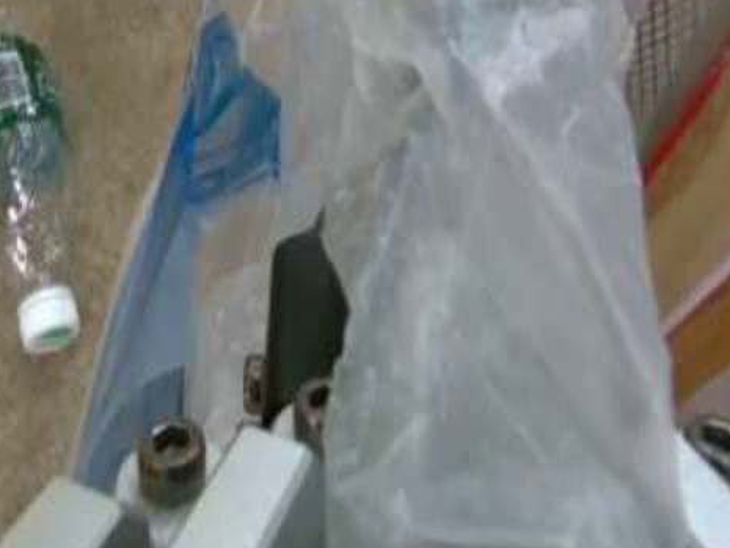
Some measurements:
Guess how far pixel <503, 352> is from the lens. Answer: It's 0.084m away.
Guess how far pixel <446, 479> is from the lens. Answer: It's 0.081m away.
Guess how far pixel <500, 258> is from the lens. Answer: It's 0.088m away.
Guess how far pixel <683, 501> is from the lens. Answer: It's 0.084m away.
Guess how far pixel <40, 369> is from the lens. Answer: It's 0.408m away.
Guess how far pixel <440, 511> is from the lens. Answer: It's 0.080m away.
